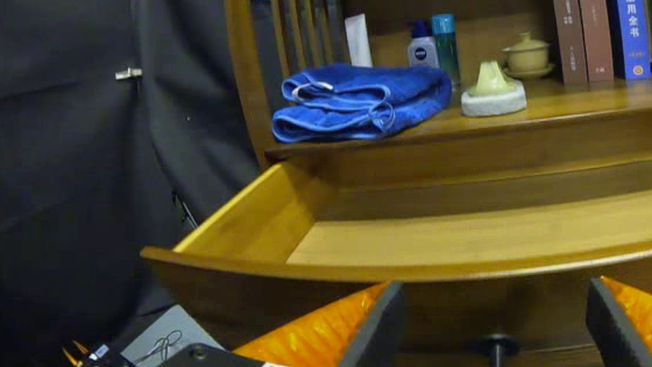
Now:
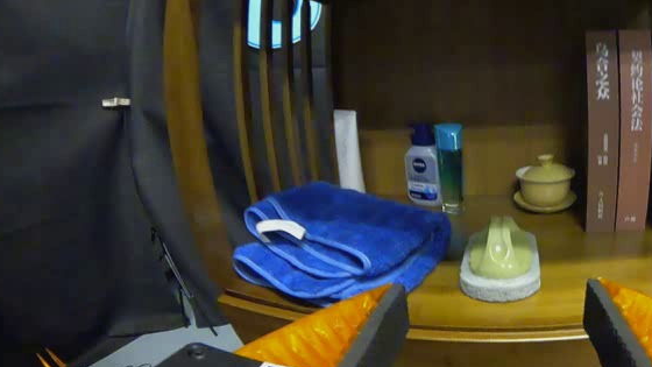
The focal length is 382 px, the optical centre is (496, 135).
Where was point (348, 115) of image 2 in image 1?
[358, 19]
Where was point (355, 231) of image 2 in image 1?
[375, 79]
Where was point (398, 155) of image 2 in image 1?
[402, 50]
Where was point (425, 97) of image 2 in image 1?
[420, 4]
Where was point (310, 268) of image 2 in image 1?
[340, 107]
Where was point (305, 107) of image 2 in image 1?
[322, 18]
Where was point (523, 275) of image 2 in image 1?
[511, 92]
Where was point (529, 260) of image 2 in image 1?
[515, 86]
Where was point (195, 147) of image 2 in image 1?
[246, 27]
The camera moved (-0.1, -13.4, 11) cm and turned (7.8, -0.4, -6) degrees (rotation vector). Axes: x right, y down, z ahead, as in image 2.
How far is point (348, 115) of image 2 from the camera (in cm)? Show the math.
Match in image 1: (358, 19)
Lens distortion: too large to triangulate
Depth by eye ≈ 51.1 cm
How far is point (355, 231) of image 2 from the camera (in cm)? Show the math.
Match in image 1: (375, 79)
Lens distortion: too large to triangulate
Depth by eye ≈ 33.0 cm
